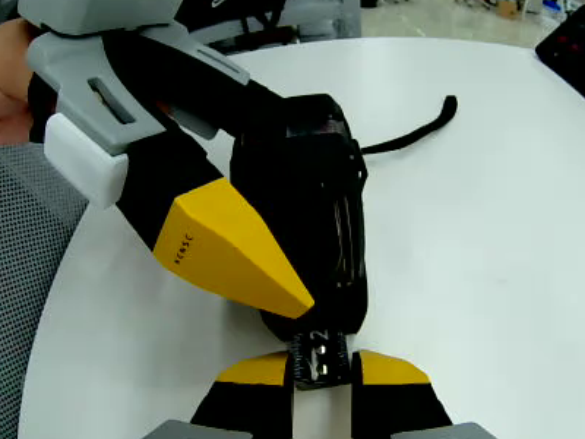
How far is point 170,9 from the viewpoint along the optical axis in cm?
12.1

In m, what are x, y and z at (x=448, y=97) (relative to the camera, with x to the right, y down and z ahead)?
(0.144, -0.113, 0.246)

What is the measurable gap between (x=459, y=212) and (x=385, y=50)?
277 mm

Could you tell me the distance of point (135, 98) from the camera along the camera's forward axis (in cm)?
8.5

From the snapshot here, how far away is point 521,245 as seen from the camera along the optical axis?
0.487 ft

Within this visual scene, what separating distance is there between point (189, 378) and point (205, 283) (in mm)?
83

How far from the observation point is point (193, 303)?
0.164 meters

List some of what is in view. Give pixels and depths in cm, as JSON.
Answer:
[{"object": "black strap", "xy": [419, 133], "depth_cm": 21.2}]

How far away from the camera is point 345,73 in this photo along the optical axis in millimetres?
309

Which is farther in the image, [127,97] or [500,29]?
[500,29]

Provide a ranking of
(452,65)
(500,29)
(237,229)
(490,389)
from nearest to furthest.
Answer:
1. (237,229)
2. (490,389)
3. (452,65)
4. (500,29)

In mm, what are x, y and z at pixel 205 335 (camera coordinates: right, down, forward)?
(-47, 61, 151)

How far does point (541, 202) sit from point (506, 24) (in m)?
3.843

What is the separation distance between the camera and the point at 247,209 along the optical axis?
0.087 metres

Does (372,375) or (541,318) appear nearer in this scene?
(372,375)

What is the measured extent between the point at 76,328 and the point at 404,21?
335.7 cm

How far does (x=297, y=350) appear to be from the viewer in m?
0.120

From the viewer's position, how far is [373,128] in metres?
0.237
